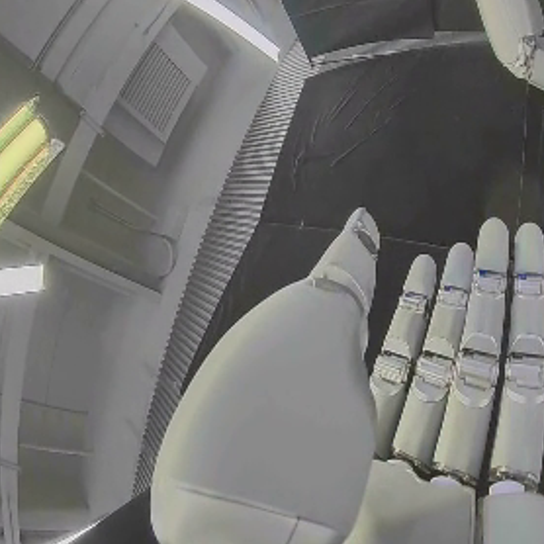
Q: Which is more close to camera, point <335, 139> or point <239, 120>?
A: Point <335, 139>.
Q: Which is more close to camera, point <394, 220> or point <196, 249>?
A: Point <394, 220>.
Q: Which is more close to camera, point <161, 155> or point <278, 202>?
A: Point <278, 202>.
Q: At what distance from the camera does point <292, 177> appear?
A: 3.9 ft.
Q: need distance point <278, 202> to point <292, 177>
A: 0.4 ft.
